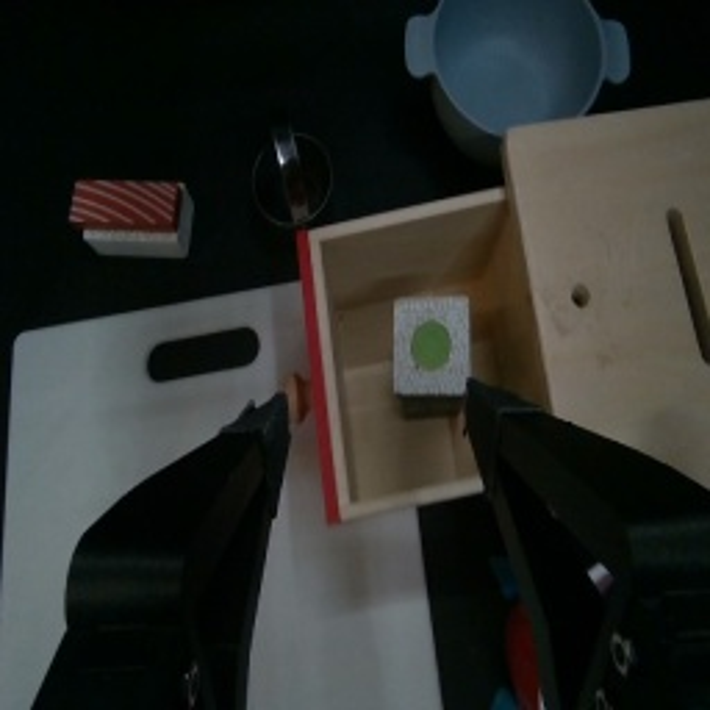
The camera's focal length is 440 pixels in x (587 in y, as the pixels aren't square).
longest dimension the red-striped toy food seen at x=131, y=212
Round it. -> 8 cm
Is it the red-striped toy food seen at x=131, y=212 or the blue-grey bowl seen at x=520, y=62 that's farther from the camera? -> The blue-grey bowl
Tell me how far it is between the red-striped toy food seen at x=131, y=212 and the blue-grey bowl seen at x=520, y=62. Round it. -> 31 cm
